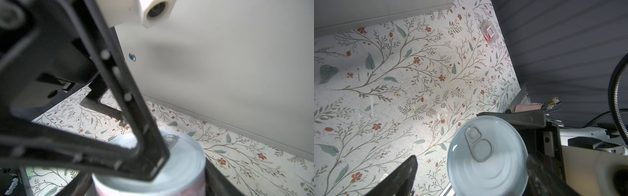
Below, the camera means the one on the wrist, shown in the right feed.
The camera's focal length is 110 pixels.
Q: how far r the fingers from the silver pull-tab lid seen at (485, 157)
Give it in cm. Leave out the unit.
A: 1.6
